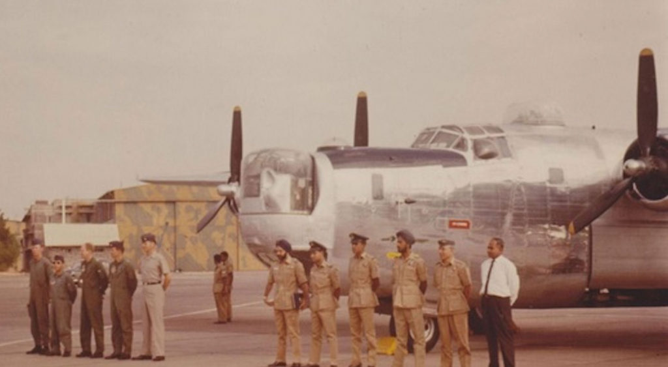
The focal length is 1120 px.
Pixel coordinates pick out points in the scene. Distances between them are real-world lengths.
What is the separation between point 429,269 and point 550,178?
271 centimetres

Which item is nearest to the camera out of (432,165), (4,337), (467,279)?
(467,279)

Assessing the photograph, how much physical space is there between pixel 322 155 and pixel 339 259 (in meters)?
1.82

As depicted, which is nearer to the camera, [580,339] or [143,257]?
[143,257]

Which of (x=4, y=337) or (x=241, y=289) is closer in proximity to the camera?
(x=4, y=337)

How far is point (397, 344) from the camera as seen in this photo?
15.0 meters

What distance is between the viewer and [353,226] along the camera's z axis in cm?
1831

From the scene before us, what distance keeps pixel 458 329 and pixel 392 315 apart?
3.79 metres

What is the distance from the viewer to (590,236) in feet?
63.4

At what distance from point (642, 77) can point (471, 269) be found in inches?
179

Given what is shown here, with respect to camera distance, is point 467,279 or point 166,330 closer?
point 467,279

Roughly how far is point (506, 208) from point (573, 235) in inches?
52.7

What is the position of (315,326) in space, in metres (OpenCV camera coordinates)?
(-0.27, 2.09, 16.31)

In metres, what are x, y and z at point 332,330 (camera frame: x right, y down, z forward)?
(-0.02, 2.13, 16.22)

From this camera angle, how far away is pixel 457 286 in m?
15.2

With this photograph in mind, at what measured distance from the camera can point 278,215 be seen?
61.0ft

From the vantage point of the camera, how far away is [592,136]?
19.9 m

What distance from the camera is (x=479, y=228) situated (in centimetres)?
1864

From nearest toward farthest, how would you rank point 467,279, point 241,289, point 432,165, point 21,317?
point 467,279 < point 432,165 < point 21,317 < point 241,289

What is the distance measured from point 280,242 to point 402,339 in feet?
8.98

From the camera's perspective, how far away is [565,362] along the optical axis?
1723cm

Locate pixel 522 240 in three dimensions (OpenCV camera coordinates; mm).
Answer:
(3171, 956, 18828)

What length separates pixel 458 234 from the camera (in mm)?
18562
